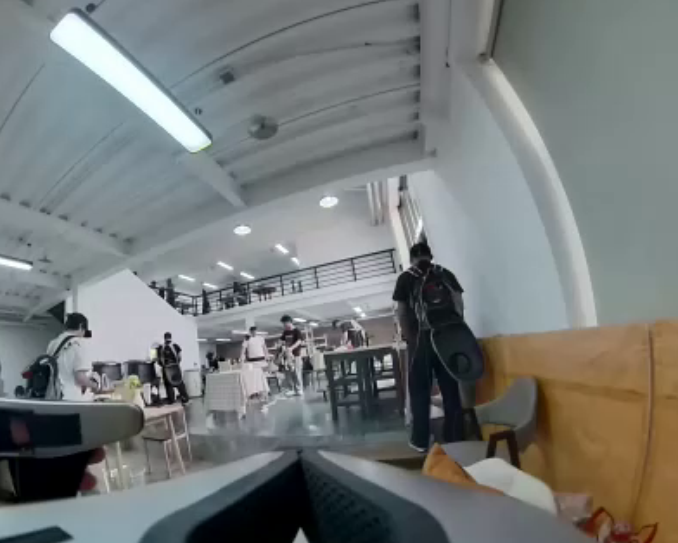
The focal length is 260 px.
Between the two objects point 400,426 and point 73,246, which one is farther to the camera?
point 73,246

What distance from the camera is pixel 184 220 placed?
2755mm

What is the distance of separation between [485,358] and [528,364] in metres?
0.589

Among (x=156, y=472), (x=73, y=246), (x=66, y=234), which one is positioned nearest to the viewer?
(x=156, y=472)

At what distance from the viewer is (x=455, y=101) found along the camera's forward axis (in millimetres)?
1668

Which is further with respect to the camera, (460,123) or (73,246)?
(73,246)

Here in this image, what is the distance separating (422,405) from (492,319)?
827 millimetres

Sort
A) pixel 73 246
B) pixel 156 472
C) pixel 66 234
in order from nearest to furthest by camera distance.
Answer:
1. pixel 156 472
2. pixel 66 234
3. pixel 73 246

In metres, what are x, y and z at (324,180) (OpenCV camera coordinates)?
(-0.129, -0.887, 2.546)

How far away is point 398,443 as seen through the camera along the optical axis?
1890 millimetres

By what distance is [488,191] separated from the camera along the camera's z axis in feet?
5.158

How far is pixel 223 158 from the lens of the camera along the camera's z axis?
2.197 meters

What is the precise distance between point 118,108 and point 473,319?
10.472 feet

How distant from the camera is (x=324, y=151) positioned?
247.7cm

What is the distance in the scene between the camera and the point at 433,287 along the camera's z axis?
6.346ft

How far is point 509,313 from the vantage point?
151.3cm

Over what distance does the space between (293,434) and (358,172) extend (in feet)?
8.614

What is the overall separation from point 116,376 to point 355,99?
530.8 centimetres

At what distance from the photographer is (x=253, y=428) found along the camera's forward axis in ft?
8.116

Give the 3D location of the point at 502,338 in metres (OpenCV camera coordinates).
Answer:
(1.066, 0.387, 1.544)

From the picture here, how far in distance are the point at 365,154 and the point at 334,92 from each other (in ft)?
2.489

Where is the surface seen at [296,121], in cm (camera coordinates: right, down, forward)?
(-31.3, -124.3, 205.6)

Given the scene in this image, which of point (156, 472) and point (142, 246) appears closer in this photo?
point (156, 472)
